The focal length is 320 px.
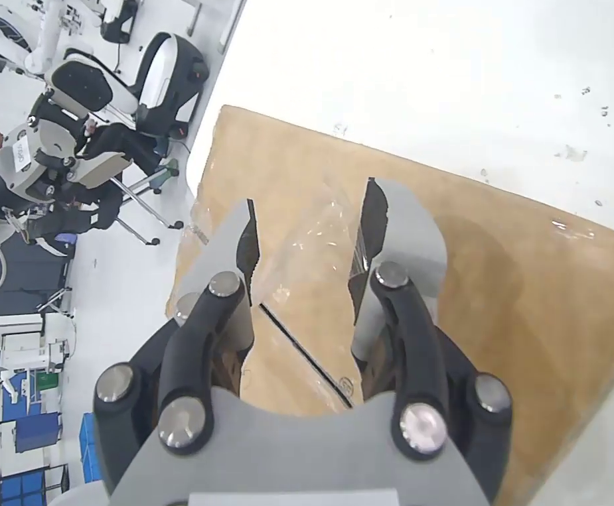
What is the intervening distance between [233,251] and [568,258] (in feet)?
0.347

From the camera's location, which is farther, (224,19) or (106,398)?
(224,19)

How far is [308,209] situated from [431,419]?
144 millimetres

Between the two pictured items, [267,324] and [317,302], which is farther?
[267,324]

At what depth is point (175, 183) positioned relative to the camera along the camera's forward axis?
2368mm

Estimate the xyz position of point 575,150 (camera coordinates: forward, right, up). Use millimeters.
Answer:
(217, 196, 73)

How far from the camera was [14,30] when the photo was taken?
1.313 metres

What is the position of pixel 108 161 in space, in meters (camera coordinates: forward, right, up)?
(0.261, -0.173, 0.077)

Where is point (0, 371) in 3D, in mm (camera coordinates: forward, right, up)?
(4098, -4000, -1555)

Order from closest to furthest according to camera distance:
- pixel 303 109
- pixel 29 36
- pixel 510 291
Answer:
pixel 510 291 < pixel 303 109 < pixel 29 36

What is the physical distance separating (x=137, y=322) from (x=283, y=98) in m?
2.640

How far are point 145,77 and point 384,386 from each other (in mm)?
2433

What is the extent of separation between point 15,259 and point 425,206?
518.6 cm

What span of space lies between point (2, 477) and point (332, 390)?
6.010 m

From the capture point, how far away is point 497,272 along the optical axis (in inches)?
4.52

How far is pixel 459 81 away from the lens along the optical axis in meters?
0.277

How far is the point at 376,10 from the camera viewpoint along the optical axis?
0.343 metres

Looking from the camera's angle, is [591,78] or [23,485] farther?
[23,485]

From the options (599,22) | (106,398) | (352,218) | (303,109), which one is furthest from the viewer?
(303,109)

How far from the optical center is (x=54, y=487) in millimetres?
4156

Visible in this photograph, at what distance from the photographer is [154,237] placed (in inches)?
96.27

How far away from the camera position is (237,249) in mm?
99

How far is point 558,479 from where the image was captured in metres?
0.232
